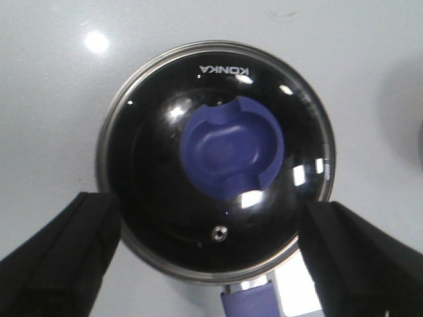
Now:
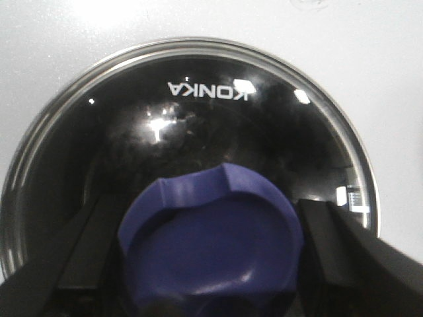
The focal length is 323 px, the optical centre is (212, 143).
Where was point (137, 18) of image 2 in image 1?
[161, 38]
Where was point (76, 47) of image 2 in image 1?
[119, 60]
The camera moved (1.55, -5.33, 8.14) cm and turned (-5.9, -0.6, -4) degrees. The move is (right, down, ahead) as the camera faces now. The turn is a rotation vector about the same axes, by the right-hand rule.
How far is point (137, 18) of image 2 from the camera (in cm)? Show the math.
Same point in image 1: (161, 38)
Lens distortion: small
With the camera's turn undone = (161, 38) rotated by (5.9, 0.6, 4) degrees = (171, -3)
Shift in x = 171 - 137 = 34 px
Pixels from centre = 171 - 212 = -41 px
Depth = (focal length * move right - pixels from centre * move ahead) / shift = (323 * 1.55 - (-41) * 8.14) / 34 = (500.65 - (-333.74)) / 34 = 834.39 / 34 = 24.5 cm
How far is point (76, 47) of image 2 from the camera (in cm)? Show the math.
Same point in image 1: (119, 60)
Lens distortion: small
With the camera's turn undone = (119, 60) rotated by (5.9, 0.6, 4) degrees = (127, 17)
Shift in x = 127 - 76 = 51 px
Pixels from centre = 127 - 212 = -85 px
Depth = (focal length * move right - pixels from centre * move ahead) / shift = (323 * 1.55 - (-85) * 8.14) / 51 = (500.65 - (-691.9)) / 51 = 1192.55 / 51 = 23.4 cm
